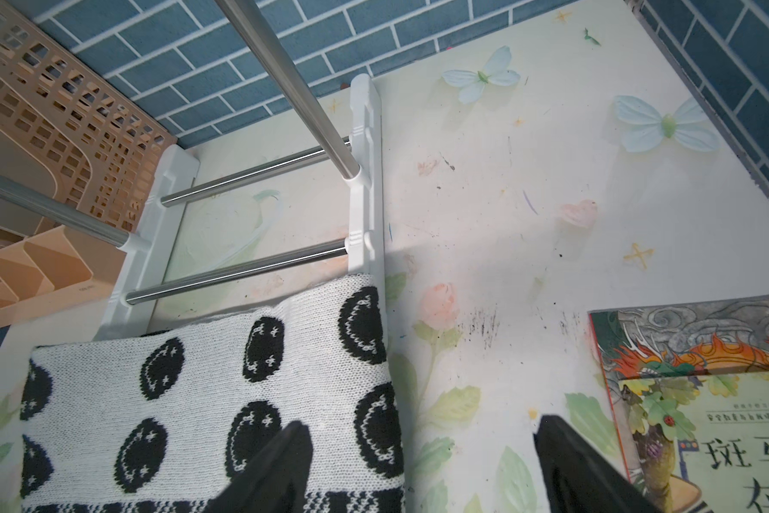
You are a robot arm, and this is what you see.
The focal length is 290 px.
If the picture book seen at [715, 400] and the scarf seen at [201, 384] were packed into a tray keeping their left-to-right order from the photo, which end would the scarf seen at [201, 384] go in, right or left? Left.
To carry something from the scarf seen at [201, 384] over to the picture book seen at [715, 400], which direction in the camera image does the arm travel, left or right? Right.
